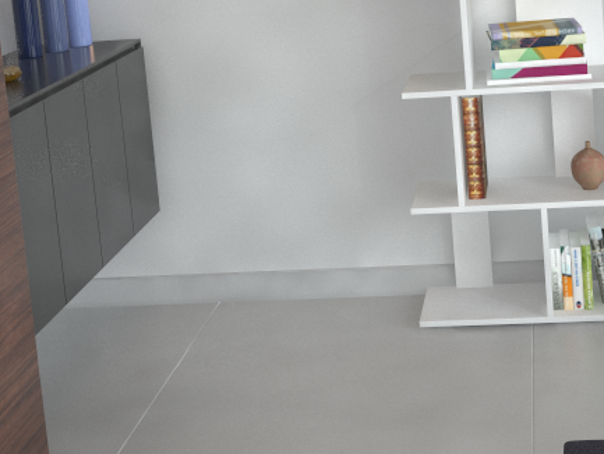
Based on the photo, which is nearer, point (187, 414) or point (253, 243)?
point (187, 414)

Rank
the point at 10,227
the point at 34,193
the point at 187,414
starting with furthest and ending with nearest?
the point at 187,414 > the point at 34,193 > the point at 10,227

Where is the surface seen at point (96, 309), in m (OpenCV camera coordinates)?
(-0.69, 0.27, 4.39)

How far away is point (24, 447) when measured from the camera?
3.10 m

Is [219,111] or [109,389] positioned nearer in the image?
[109,389]

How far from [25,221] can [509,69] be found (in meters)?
1.45

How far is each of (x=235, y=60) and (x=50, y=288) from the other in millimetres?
1083

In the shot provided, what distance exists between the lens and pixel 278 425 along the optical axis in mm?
3398

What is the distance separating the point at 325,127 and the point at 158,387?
3.20 feet

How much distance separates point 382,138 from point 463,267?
497 millimetres

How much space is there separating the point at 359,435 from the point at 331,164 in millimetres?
1098

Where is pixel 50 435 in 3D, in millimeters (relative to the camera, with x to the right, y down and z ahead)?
(-659, 536, 3500)

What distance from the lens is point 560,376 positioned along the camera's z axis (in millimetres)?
3476

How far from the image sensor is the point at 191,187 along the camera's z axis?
4.22 metres

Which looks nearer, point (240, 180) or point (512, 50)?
point (512, 50)

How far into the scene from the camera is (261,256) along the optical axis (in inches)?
167

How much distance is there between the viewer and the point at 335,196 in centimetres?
414

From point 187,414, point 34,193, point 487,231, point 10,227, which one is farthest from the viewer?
point 487,231

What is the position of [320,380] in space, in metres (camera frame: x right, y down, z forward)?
(0.06, 0.43, 3.63)

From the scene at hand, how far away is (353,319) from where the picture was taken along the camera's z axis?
4.05m

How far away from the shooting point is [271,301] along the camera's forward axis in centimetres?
428

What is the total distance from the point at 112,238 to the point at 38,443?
2.55 ft

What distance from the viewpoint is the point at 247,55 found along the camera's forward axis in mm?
4048
